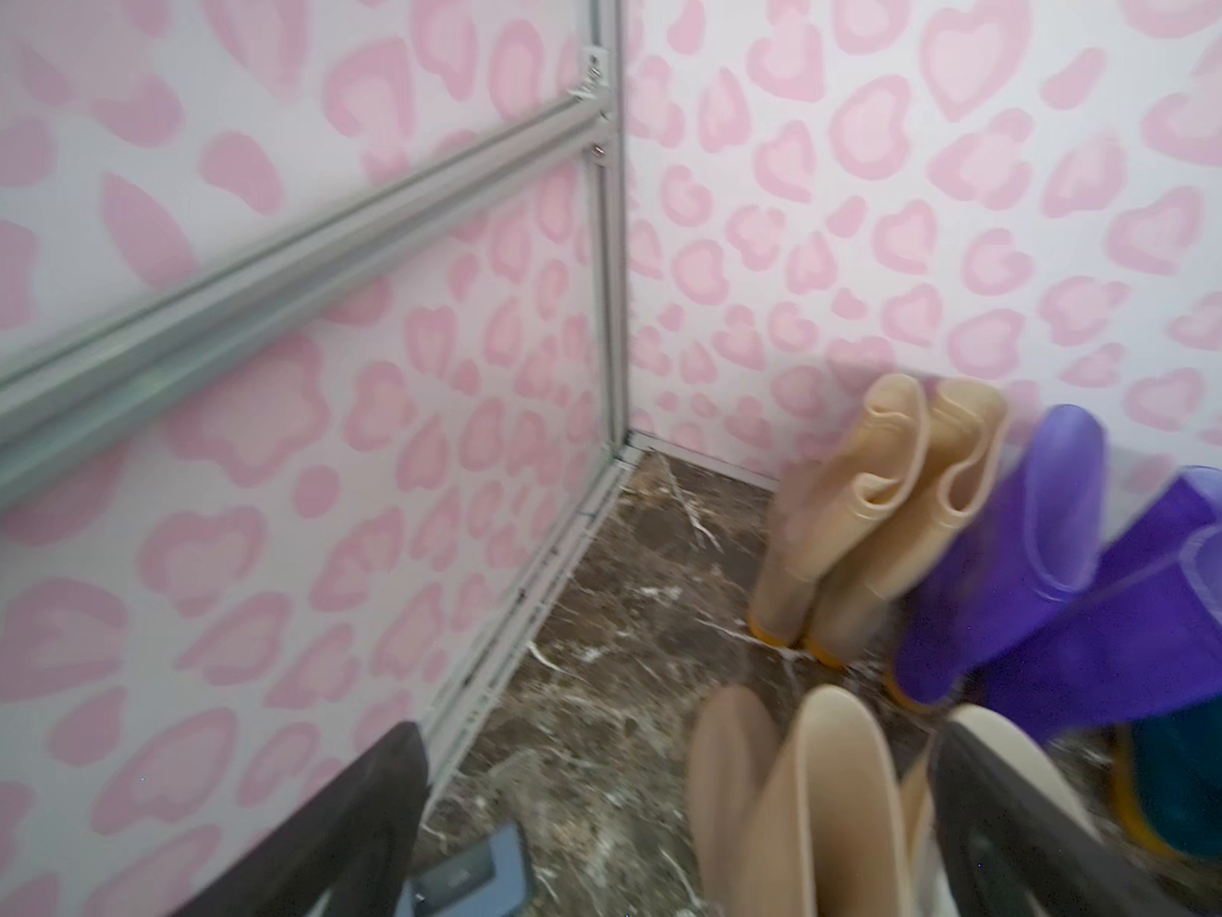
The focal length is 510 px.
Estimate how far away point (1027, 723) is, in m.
0.425
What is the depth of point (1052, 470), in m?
0.345
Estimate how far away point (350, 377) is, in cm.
34.6
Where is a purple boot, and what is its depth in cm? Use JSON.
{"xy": [1014, 568], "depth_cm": 31.8}
